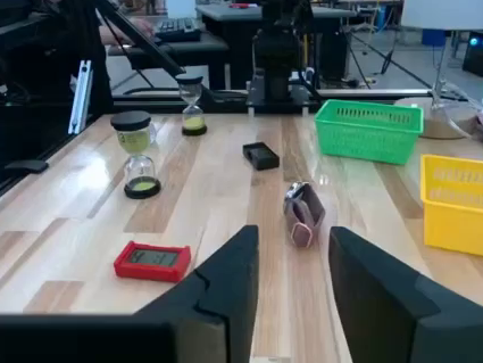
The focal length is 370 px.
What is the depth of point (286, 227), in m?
0.404
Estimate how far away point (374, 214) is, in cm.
42.5
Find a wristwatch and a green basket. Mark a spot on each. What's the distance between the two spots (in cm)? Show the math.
Wristwatch: at (302, 206), depth ≈ 38.9 cm
Green basket: at (371, 131), depth ≈ 52.9 cm
Difference in the image plane ≈ 14.9 cm
Depth difference = 52.9 − 38.9 = 14.0 cm
Straight-line distance = √(difference in the image plane² + depth difference²) = √(14.9² + 14.0²) = 20.4 cm
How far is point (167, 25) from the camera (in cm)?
127.3
